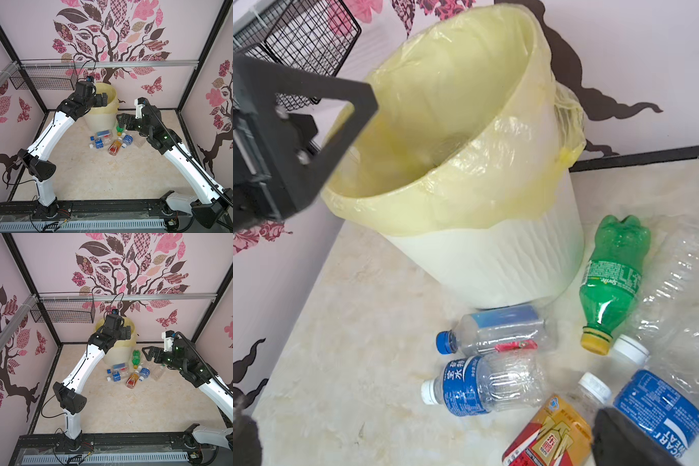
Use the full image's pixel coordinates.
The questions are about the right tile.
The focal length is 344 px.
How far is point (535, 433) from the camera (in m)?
0.359
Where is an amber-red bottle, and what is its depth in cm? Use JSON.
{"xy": [545, 451], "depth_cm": 34.4}
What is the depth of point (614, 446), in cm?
8.5
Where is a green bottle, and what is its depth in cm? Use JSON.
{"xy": [612, 270], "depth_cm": 40.1}
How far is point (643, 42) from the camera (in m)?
0.438
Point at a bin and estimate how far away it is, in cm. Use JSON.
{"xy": [506, 260], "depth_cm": 38.3}
